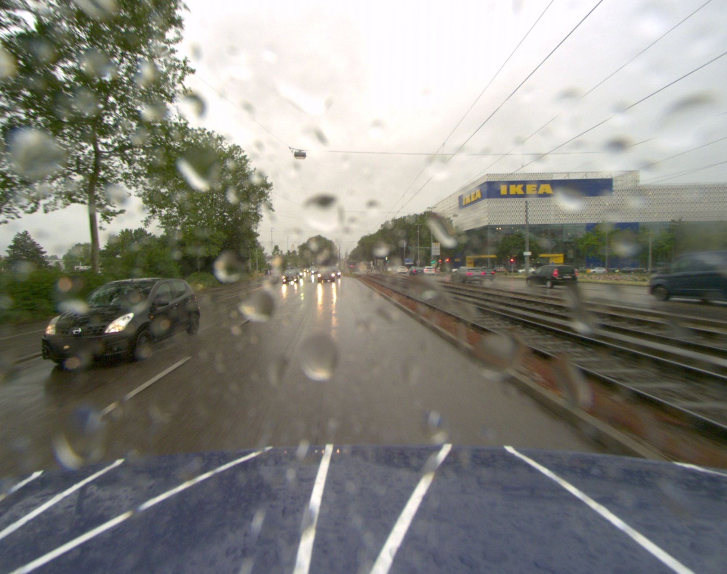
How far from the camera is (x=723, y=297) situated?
14.0m

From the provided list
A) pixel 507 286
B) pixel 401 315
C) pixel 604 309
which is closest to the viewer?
pixel 401 315

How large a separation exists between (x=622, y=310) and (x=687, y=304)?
466 centimetres

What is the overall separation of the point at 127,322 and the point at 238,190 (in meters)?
28.5

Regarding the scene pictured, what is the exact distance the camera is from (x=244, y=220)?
3194cm

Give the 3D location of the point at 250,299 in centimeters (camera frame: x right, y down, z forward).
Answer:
(-650, 68, 1922)

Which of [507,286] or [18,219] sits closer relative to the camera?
[18,219]

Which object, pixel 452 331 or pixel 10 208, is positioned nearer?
pixel 452 331

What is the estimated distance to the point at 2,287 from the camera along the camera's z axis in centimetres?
994

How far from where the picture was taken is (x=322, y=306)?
46.5 feet

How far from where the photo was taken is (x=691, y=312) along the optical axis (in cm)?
1519

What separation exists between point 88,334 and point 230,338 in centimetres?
337

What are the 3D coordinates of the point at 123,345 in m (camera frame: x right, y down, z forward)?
(-4.02, 0.98, 5.48)

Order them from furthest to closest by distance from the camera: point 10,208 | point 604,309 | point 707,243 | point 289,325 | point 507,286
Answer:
point 707,243, point 507,286, point 10,208, point 604,309, point 289,325

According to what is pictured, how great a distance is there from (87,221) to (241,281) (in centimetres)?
2380

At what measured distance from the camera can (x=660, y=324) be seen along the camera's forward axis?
10.5 metres

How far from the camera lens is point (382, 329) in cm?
896

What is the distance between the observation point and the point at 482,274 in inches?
1157

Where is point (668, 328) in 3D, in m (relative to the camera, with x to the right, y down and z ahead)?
(7.37, 0.99, 9.42)

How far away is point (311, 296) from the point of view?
62.9 ft

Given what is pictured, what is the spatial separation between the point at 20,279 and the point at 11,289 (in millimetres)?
971

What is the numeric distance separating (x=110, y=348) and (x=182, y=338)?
2414mm

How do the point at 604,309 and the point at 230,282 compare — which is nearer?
the point at 604,309
